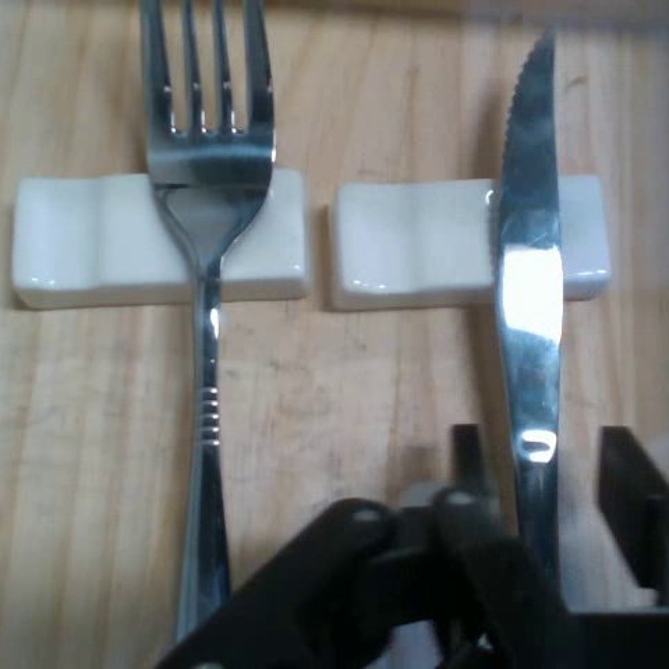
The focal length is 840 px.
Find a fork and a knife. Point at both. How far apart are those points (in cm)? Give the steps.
Fork: at (211, 174), depth: about 22.0 cm
Knife: at (526, 223), depth: about 23.0 cm
Offset across the image: about 8.4 cm
Depth offset = 23.0 - 22.0 = 1.0 cm
Total distance = sqrt(offset across the image^2 + depth offset^2) = sqrt(8.4^2 + 1.0^2) = 8.5 cm
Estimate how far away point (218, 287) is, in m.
0.219
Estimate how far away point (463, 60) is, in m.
0.260
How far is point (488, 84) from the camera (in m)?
0.259
